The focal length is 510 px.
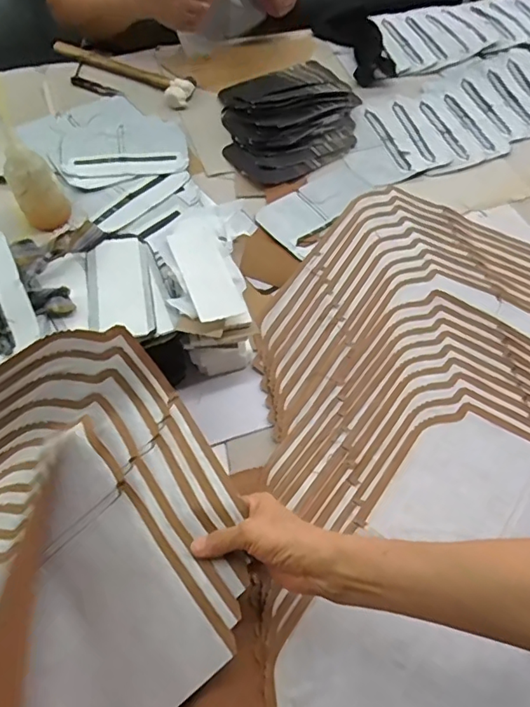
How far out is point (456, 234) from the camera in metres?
0.80

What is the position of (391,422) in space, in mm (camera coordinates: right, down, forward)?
(151, 82, 603)

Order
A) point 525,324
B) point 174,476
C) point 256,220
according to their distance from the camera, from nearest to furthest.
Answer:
point 174,476
point 525,324
point 256,220

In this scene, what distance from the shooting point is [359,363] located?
2.131 feet

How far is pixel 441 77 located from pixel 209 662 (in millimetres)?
1086

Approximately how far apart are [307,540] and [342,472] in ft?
0.54

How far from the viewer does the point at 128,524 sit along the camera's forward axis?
1.524 feet

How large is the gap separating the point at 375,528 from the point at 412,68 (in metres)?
0.94

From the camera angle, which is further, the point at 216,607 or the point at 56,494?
the point at 56,494

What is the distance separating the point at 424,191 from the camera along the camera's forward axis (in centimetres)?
84.8

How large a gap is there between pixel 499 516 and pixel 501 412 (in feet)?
0.41

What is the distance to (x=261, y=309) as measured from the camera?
0.70 metres

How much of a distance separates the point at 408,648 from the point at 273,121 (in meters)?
0.78

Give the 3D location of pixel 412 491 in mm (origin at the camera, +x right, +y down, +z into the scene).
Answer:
(162, 151, 554)

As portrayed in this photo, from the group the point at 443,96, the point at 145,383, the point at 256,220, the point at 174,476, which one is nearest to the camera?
the point at 174,476

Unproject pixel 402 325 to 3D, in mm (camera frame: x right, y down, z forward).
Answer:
(184, -37, 681)

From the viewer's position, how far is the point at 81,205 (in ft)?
2.55

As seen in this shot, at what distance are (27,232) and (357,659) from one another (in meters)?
0.70

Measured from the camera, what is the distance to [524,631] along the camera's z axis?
1.066 feet

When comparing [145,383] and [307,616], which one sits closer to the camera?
[307,616]

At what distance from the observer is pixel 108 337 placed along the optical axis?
0.54 metres

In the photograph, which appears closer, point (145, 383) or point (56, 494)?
point (56, 494)

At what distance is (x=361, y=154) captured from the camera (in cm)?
88.6
